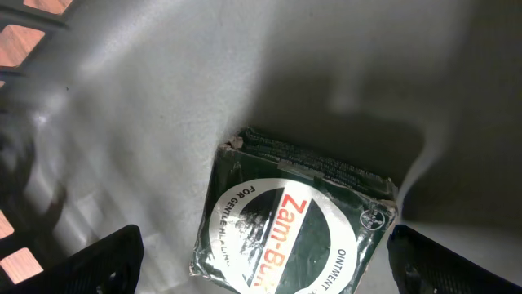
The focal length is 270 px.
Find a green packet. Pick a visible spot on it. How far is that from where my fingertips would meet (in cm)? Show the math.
Where the fingertips would meet: pixel (260, 241), depth ~ 9.5 cm
Green packet: pixel (294, 224), depth ~ 9.0 cm
Forward = object depth - fingertip depth = 9.0 - 9.5 = -0.5 cm
Right of the fingertips ~ 1.2 cm
Down from the fingertips ~ -0.7 cm
Distance = sqrt(forward**2 + right**2 + down**2) = sqrt((-0.5)**2 + 1.2**2 + (-0.7)**2) = 1.5 cm
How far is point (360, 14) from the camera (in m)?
0.089
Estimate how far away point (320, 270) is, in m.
0.092
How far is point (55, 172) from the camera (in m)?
0.150
